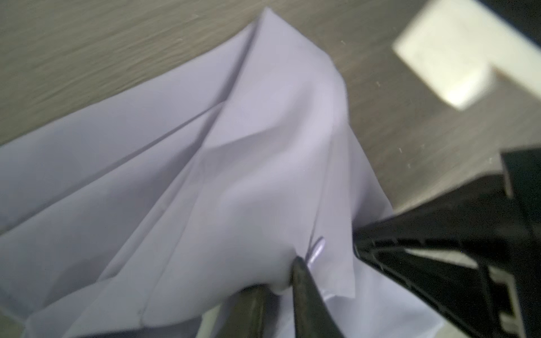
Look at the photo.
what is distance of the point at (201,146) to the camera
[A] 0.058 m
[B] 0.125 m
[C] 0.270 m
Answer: B
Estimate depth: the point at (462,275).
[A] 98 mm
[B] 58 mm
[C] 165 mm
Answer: A
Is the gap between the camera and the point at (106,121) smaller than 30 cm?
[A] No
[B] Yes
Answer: B
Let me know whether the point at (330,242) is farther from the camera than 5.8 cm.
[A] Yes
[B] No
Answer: A
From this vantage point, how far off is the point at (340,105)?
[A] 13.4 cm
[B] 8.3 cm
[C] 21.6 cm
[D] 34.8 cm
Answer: A
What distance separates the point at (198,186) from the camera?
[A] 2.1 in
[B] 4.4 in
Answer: B
